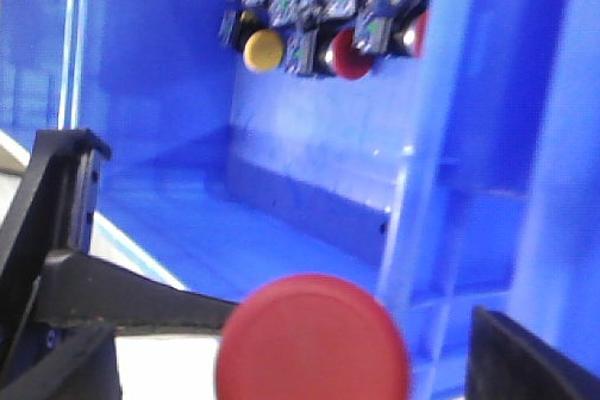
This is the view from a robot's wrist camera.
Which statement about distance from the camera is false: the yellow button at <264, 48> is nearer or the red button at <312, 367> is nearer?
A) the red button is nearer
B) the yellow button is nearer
B) the yellow button is nearer
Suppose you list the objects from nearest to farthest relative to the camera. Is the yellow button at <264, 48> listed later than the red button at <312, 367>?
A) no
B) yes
B) yes
